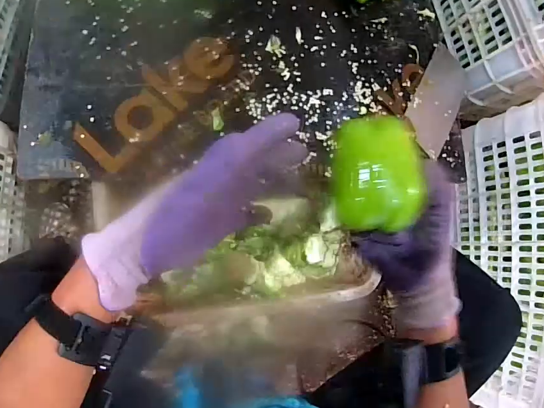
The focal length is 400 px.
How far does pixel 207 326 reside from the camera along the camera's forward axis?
70.9 cm

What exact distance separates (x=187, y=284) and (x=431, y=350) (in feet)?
1.210

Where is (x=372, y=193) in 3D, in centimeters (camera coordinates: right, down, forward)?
(7.3, -0.7, 28.1)

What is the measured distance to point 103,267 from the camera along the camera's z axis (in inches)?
9.82

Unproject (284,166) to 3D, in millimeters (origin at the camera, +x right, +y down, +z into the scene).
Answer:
(11, -31, 332)

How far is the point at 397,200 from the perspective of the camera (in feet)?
0.925

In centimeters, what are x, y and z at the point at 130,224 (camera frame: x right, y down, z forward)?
(-9.4, 1.4, 25.4)

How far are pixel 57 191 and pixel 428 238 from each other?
631mm

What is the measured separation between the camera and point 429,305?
318 mm

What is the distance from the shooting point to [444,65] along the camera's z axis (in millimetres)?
552

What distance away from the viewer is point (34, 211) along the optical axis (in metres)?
0.639

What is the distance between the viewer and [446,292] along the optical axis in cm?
31.7

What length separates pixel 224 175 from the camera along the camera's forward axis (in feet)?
0.794

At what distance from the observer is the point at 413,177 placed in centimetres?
28.5
